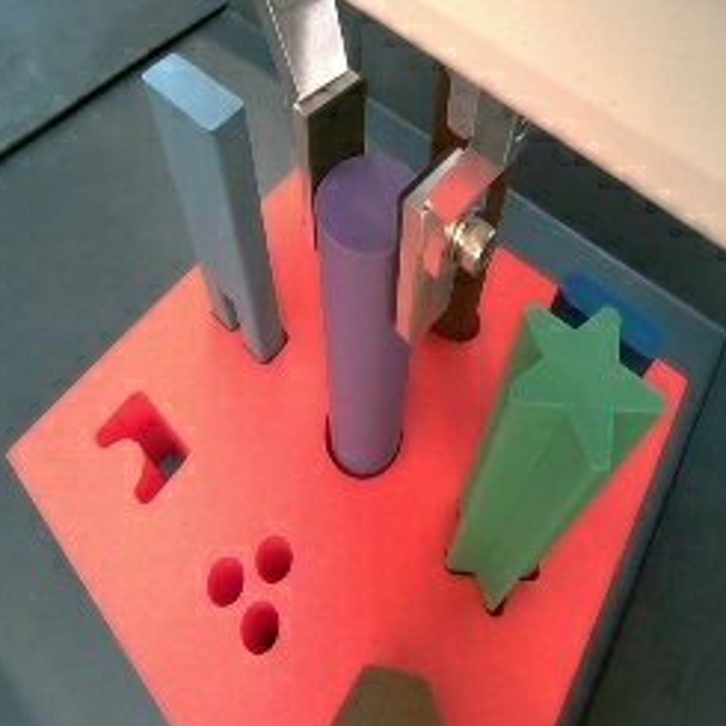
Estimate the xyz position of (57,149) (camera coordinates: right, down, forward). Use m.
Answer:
(-0.255, -0.134, 0.376)

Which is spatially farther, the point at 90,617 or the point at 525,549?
the point at 90,617

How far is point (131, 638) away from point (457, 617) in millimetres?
127

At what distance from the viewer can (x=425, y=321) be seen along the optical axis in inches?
5.27

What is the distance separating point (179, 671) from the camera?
172mm

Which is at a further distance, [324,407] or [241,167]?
[324,407]

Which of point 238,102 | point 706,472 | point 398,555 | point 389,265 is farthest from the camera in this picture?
point 706,472

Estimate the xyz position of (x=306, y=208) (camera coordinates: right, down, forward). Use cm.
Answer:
(-1.8, -3.6, 14.4)

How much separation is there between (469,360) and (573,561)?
0.268 ft

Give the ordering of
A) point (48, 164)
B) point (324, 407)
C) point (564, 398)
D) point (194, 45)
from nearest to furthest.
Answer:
point (564, 398), point (324, 407), point (48, 164), point (194, 45)

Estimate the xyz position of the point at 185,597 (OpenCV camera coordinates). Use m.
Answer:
(-0.071, 0.070, 0.183)

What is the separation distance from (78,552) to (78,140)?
303 mm

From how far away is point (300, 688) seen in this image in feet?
0.559

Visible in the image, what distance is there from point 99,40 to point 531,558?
18.65 inches

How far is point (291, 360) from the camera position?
23.2cm

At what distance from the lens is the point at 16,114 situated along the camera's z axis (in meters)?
0.373

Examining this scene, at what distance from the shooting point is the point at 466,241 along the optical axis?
0.342ft

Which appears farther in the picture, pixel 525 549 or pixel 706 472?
pixel 706 472

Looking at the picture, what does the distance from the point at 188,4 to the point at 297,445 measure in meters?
0.403

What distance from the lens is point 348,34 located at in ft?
1.270

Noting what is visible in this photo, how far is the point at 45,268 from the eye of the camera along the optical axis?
0.322 m

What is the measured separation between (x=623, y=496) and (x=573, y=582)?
0.040 metres

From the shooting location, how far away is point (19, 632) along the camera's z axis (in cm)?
22.3
